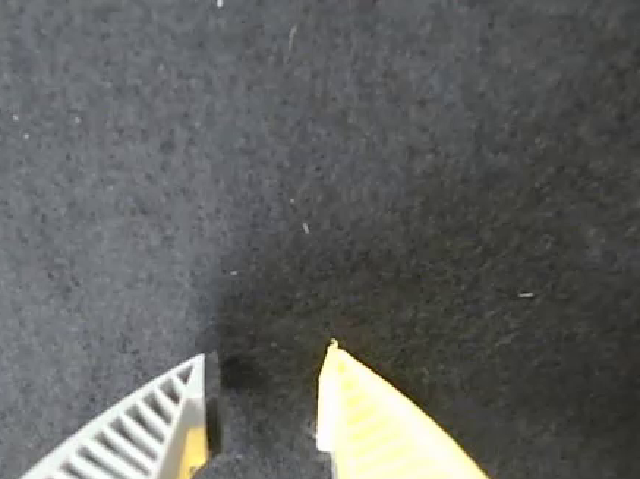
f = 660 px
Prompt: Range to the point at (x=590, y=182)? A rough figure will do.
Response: Approx. 11 cm

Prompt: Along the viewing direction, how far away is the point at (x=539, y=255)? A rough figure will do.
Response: Approx. 12 cm

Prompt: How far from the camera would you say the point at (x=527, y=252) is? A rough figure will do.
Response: Approx. 12 cm

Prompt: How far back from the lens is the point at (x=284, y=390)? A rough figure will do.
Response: Approx. 12 cm

